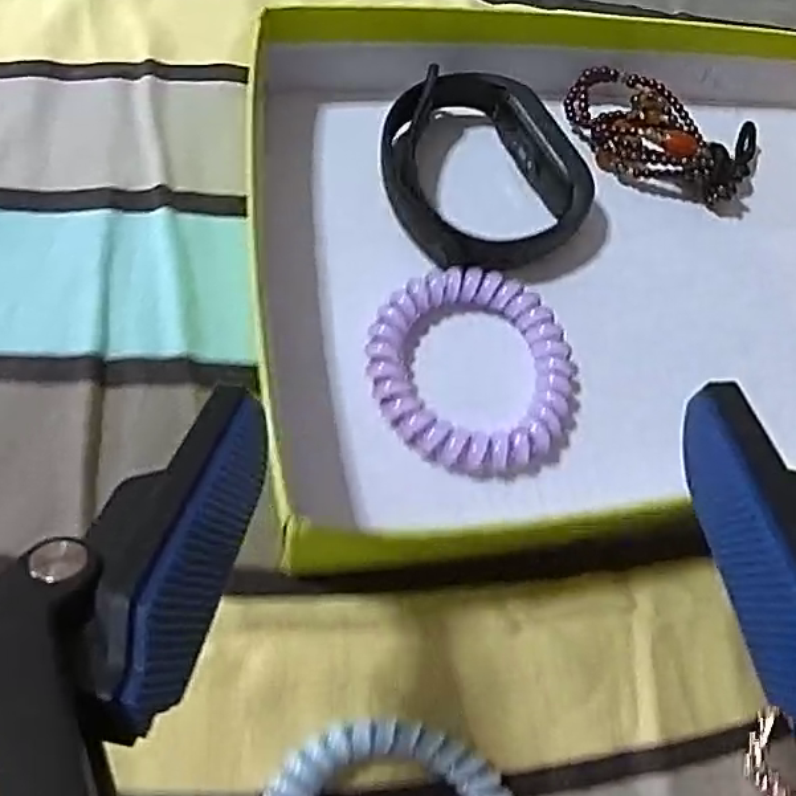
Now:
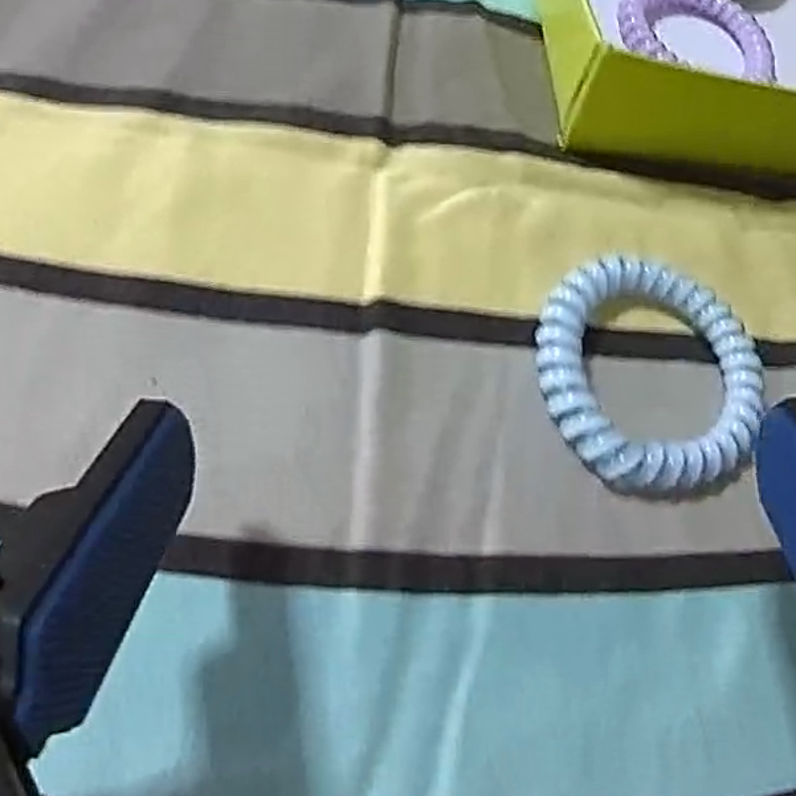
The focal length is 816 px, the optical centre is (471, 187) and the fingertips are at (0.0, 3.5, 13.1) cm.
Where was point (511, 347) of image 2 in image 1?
out of view
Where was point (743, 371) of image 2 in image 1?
out of view
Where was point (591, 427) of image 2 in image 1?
out of view
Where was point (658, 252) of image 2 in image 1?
[400, 698]
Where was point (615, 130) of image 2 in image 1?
[337, 561]
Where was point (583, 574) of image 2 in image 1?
out of view
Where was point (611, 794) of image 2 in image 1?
out of view
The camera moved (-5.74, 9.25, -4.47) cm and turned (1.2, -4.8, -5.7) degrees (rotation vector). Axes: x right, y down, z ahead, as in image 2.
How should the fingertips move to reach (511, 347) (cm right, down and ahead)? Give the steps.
Same point in image 1: out of view, so can't triangulate
Depth ≈ 16.6 cm
Right of the camera = (x - centre x) × depth / focal length = (511 - 471) × 16.6 / 816 = 0.8 cm
Down from the camera = (y - centre y) × depth / focal length = (347 - 187) × 16.6 / 816 = 3.3 cm
From the fingertips = (right, down, depth) - fingertips = (0.8, 3.3, 16.6) - (0.0, 3.5, 13.1) = (0.8, -0.2, 3.5) cm
Between the fingers? no
